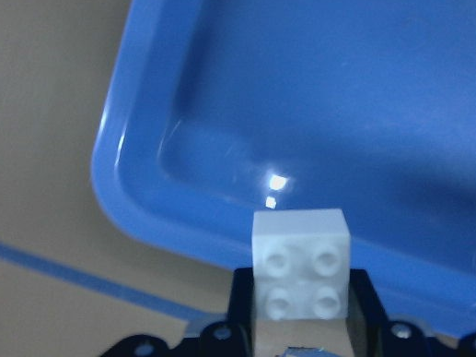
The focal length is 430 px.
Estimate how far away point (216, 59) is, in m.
0.23
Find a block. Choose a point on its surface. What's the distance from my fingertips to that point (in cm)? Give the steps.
Where the fingertips would meet: pixel (304, 290), depth ≈ 16.0 cm
Block: pixel (300, 245), depth ≈ 14.0 cm
Forward = object depth - fingertip depth = 14.0 - 16.0 = -2.0 cm
Right of the fingertips ≈ -0.3 cm
Down from the fingertips ≈ -2.2 cm
Straight-line distance = √(forward² + right² + down²) = √((-2.0)² + (-0.3)² + (-2.2)²) = 3.0 cm
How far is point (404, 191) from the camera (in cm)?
24.2
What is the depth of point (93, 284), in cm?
25.6
